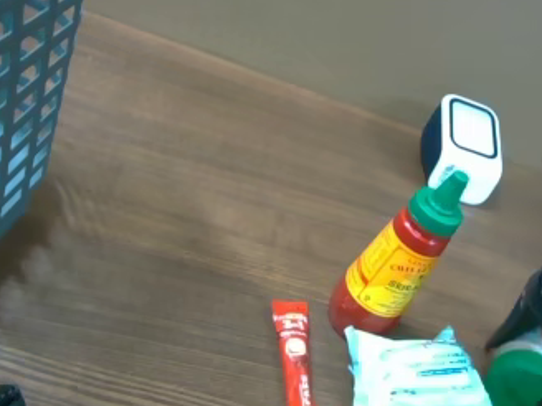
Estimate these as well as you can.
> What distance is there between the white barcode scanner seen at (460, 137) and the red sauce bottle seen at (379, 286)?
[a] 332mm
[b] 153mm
a
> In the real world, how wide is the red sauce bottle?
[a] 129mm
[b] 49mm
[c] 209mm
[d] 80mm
b
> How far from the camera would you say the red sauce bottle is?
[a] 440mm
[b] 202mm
a
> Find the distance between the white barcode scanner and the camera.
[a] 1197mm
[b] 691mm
b
